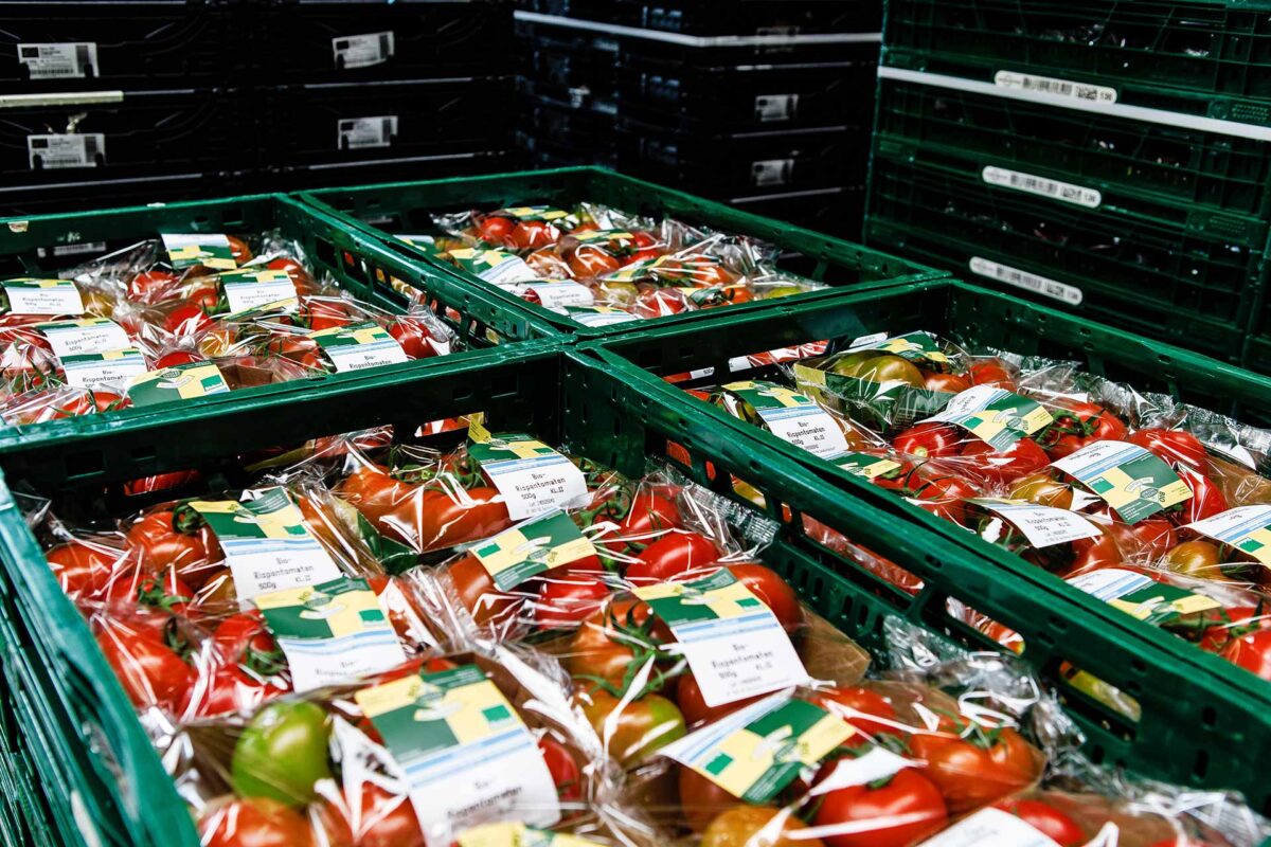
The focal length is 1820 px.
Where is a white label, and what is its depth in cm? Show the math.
Location: (1042, 522)
Endpoints: (972, 502), (1095, 536)
Size in pixels = sqrt((1095 - 972)**2 + (536 - 502)**2) = 128 px
Real size ~ 8.1 cm
Distance from the camera = focal length * real size / size in pixels = 1820 * 8.1 / 128 = 115.2 cm
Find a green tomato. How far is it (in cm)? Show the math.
Location: (282, 753)
Endpoints: (248, 796), (319, 706)
Size in pixels = sqrt((319 - 248)**2 + (796 - 706)**2) = 115 px
Real size ~ 5.9 cm
Distance from the camera = focal length * real size / size in pixels = 1820 * 5.9 / 115 = 93.4 cm
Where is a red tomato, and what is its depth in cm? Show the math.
Location: (673, 558)
Endpoints: (627, 573), (714, 543)
Size in pixels = sqrt((714 - 627)**2 + (573 - 543)**2) = 92 px
Real size ~ 5.7 cm
Distance from the camera = focal length * real size / size in pixels = 1820 * 5.7 / 92 = 112.8 cm
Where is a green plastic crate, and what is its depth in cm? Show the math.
Location: (614, 193)
Endpoints: (304, 193), (945, 274)
Size in pixels = sqrt((945 - 304)**2 + (274 - 193)**2) = 646 px
Real size ~ 66.1 cm
Distance from the camera = focal length * real size / size in pixels = 1820 * 66.1 / 646 = 186.2 cm
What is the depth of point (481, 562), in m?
1.10
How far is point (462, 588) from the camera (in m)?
1.10
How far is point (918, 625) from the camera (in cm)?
105.3
